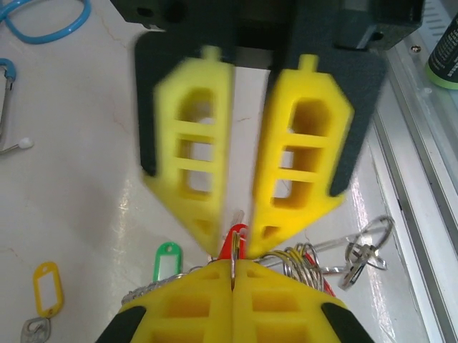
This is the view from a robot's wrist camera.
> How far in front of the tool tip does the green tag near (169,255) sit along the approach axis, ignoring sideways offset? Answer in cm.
I'd say 11.9 centimeters.
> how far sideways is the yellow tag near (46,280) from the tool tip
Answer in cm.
Roughly 16.5 centimeters left for the yellow tag near (46,280).
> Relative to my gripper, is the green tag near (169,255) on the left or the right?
Left, judging by the image.
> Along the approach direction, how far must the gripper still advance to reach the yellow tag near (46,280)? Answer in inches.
4.4 inches or so.
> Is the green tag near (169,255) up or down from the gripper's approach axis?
In the tool frame, the vertical direction toward the green tag near (169,255) is down.
